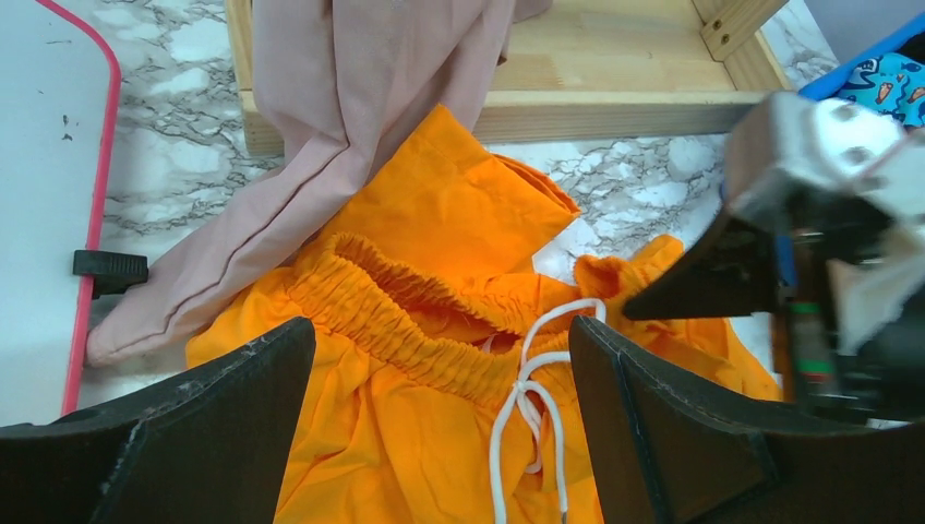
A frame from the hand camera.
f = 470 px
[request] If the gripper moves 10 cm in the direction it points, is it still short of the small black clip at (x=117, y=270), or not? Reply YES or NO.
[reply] NO
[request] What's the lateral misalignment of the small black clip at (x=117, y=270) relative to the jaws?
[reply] 6.9 in left
